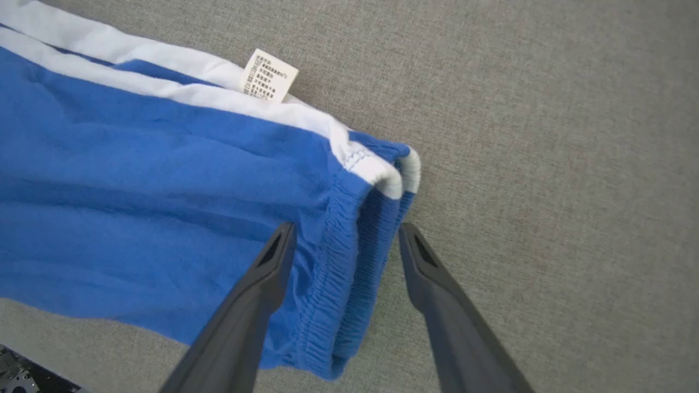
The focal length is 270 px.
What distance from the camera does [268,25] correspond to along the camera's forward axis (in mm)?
159

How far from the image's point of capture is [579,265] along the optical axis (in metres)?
0.147

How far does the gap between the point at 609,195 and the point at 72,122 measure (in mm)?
302

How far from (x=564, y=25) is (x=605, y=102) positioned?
0.056m

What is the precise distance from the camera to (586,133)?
6.13 inches

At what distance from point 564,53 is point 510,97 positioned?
0.051 meters

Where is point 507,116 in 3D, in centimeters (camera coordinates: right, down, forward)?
(9.2, -4.5, 15.5)

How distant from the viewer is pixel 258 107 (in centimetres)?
13.4

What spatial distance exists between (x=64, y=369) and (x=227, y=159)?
0.181m

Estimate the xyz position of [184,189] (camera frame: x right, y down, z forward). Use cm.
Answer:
(-7.7, -0.3, 12.7)

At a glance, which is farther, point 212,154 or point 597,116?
point 597,116

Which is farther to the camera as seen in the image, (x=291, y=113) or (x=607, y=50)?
(x=607, y=50)

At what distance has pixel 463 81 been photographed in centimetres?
15.7

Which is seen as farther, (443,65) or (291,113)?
(443,65)

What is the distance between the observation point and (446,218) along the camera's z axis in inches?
5.82

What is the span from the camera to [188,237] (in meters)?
0.134

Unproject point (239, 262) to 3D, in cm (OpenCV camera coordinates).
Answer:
(-5.3, 3.3, 13.2)

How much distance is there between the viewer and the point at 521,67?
0.160 m

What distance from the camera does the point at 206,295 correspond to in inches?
5.20

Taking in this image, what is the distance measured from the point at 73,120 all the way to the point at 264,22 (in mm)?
118

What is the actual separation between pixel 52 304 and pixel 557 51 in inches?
12.95
